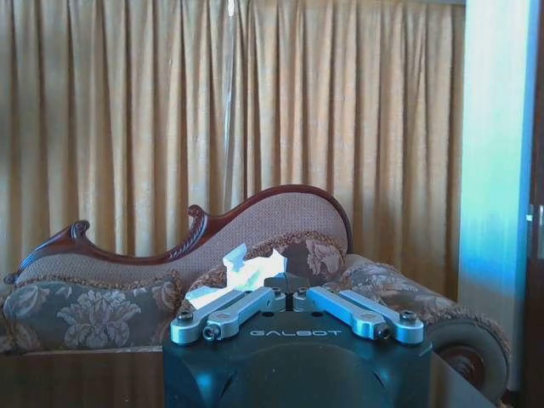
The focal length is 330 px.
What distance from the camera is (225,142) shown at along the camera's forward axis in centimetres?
217.6

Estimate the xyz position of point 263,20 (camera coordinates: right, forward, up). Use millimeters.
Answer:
(-32, 2191, 1228)

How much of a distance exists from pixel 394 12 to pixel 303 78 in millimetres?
803

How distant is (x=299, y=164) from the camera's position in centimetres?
226.3

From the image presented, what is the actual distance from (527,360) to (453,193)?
1.18m

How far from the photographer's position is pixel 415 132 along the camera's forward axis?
2338 millimetres

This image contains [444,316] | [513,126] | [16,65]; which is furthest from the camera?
[16,65]

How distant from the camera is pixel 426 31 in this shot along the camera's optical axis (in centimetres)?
231.5

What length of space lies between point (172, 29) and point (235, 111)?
0.66 m

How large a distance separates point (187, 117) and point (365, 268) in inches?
57.15

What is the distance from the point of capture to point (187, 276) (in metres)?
1.57

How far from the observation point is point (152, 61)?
210.7 centimetres

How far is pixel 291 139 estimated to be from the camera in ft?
7.41

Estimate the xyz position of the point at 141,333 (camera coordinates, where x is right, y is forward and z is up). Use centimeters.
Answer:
(-52.3, 135.9, -52.6)

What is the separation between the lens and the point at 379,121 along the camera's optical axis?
2.30 metres

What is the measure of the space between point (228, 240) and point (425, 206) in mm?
1499

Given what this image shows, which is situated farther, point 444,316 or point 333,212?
point 333,212

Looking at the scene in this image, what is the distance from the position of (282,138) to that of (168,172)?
0.79m

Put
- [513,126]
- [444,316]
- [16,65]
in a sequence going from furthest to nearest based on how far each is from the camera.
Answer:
[16,65] → [513,126] → [444,316]

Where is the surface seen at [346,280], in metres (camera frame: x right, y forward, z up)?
(0.323, 1.381, -0.308)

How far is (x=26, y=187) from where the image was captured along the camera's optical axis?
2.09 metres

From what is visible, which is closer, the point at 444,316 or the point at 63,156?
the point at 444,316

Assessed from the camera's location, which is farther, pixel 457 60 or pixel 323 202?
pixel 457 60
